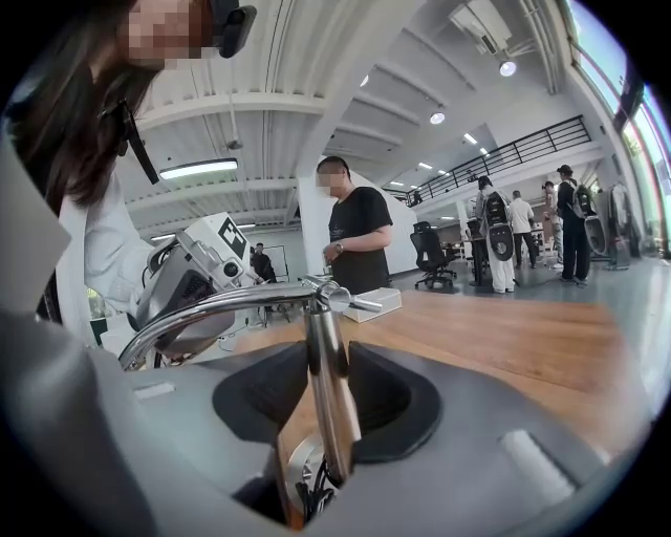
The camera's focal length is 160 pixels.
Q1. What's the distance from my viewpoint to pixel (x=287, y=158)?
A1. 255.1 cm

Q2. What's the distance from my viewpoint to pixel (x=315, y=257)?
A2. 296.1 cm

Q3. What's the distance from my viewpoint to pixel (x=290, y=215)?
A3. 500.0 cm

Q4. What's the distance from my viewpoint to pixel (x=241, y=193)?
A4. 342.0 cm

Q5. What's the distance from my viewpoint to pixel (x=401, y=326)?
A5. 53.3 cm

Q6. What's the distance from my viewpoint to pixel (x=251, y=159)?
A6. 233.4 cm

